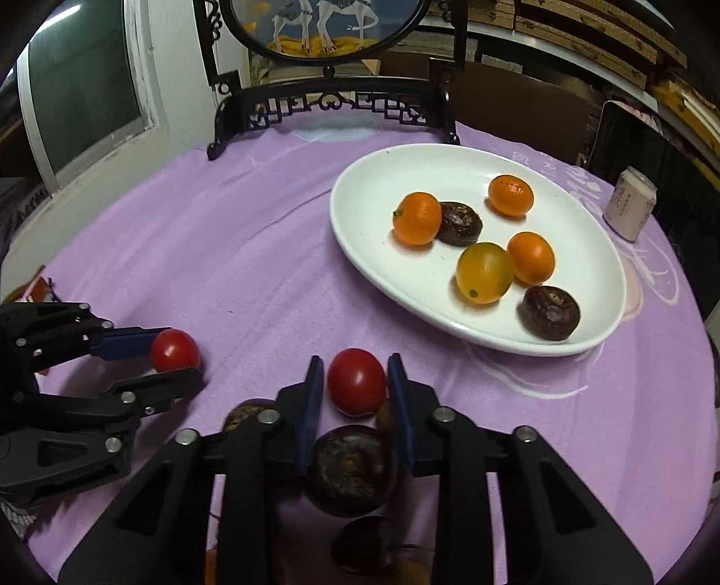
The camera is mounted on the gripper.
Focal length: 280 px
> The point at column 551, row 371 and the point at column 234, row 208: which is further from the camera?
From the camera's viewpoint, the farther of the point at column 551, row 371 and the point at column 234, row 208 is the point at column 234, row 208.
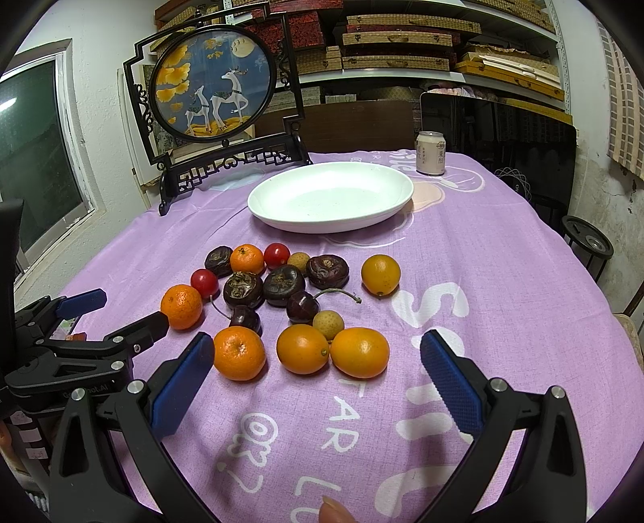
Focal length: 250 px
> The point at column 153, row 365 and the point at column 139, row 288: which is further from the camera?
From the camera's viewpoint, the farther of the point at column 153, row 365 and the point at column 139, row 288 is the point at column 139, row 288.
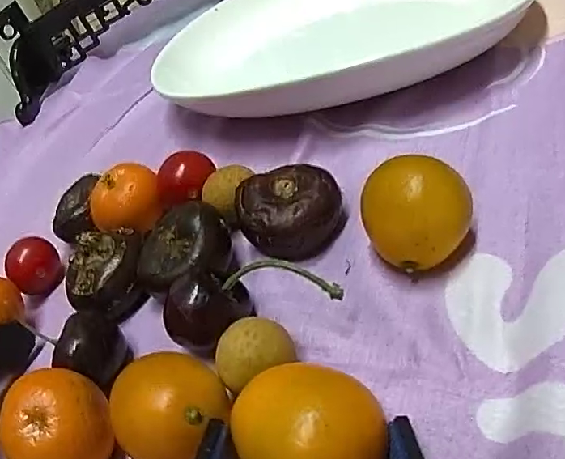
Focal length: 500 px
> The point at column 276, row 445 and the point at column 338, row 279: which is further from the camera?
From the camera's viewpoint, the farther of the point at column 276, row 445 and the point at column 338, row 279 is the point at column 338, row 279.
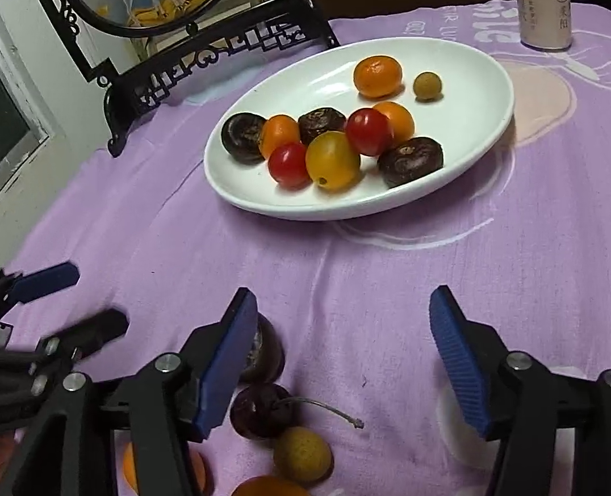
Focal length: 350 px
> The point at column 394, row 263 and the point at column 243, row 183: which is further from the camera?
From the camera's viewpoint, the farther of the point at column 394, row 263 and the point at column 243, row 183 is the point at column 243, row 183.
